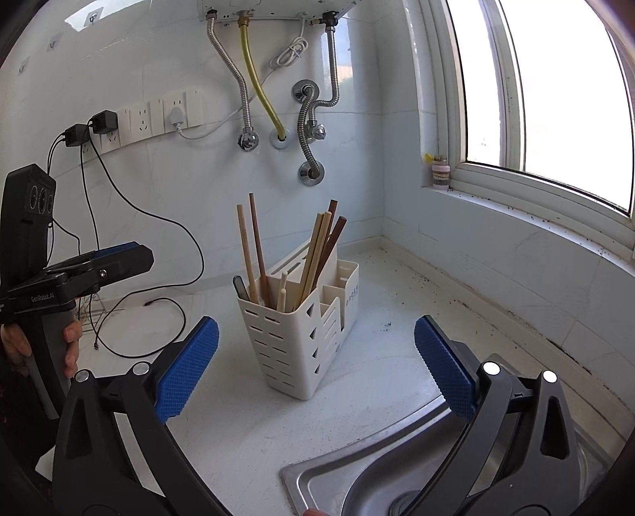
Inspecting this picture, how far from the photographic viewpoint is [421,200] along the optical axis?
0.54 m

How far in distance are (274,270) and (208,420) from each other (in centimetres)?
24.4

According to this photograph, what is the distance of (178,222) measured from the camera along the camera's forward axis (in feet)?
1.66

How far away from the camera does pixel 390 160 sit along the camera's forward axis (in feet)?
2.01

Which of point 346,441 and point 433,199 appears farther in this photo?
point 433,199

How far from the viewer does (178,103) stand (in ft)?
1.30

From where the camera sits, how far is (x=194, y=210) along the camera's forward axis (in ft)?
1.68

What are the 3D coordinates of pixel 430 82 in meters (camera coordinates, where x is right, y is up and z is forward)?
(0.275, 0.404, 0.437)

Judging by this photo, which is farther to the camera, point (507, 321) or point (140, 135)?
point (140, 135)

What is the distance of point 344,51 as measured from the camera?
18.68 inches

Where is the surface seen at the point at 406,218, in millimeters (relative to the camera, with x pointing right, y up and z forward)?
(238, 84, 612)

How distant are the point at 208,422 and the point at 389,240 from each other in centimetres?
63.9

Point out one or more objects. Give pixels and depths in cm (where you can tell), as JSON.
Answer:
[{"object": "window sill", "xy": [516, 199]}, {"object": "small jar", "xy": [441, 174], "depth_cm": 49.0}]

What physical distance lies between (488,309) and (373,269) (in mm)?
311

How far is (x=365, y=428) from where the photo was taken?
251 millimetres

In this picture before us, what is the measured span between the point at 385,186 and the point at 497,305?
0.44m

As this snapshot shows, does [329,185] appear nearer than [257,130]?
No

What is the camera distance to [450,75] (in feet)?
1.30
